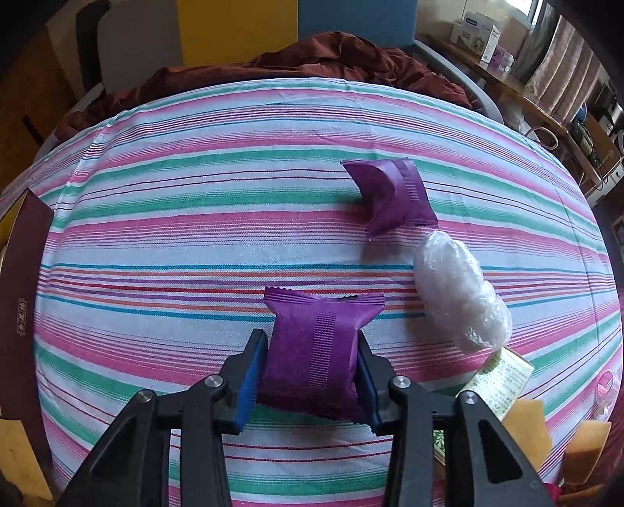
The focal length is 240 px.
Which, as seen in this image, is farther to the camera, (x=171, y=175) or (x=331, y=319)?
(x=171, y=175)

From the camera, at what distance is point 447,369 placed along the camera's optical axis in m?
0.118

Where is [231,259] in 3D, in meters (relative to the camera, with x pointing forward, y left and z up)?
(0.139, 0.045, 0.007)

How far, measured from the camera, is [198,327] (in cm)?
12.3

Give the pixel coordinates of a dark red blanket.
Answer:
(332, 59)

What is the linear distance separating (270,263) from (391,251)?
76mm

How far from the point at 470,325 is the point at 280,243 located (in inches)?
4.56

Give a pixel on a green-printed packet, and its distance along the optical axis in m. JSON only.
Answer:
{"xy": [499, 378], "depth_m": 0.086}

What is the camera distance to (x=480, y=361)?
0.119 meters

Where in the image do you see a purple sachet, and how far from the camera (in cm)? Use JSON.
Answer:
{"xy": [316, 351], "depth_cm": 9.2}

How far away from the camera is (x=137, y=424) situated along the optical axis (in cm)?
4.8

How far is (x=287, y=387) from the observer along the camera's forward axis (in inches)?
3.51

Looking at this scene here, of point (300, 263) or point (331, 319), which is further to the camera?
point (300, 263)

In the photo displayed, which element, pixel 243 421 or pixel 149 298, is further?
pixel 149 298

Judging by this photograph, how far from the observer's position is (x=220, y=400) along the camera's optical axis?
0.069 meters

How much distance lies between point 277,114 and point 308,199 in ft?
0.380

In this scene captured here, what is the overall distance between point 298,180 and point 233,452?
0.178 meters

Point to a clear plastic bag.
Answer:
(460, 300)

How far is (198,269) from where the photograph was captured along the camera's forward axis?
13.6 cm

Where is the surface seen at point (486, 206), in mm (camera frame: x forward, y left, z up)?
(167, -164, 60)

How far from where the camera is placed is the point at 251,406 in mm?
78
